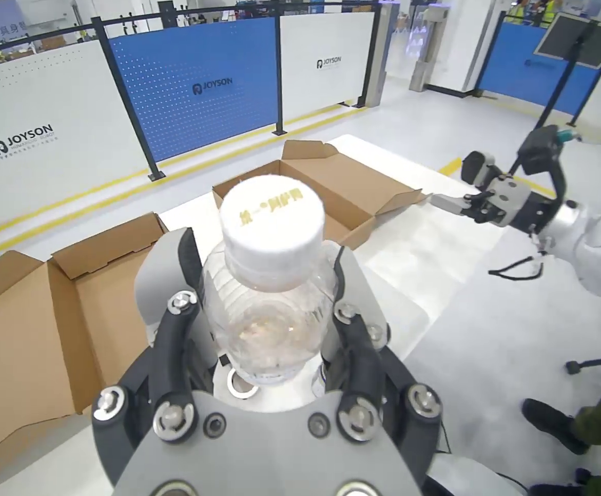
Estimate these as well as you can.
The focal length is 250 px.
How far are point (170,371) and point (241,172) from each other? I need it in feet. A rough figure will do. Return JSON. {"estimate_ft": 8}
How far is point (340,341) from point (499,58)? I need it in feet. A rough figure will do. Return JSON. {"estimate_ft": 18}
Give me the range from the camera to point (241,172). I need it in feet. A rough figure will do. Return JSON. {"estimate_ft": 8}
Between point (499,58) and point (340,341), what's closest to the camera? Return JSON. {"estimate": "point (340,341)"}
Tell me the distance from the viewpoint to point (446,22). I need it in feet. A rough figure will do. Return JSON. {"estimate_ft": 12}
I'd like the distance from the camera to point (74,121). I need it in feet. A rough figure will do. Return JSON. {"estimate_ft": 5}
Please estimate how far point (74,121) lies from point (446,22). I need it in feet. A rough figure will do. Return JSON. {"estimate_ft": 16}
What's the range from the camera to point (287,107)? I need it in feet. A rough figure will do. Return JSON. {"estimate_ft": 9}
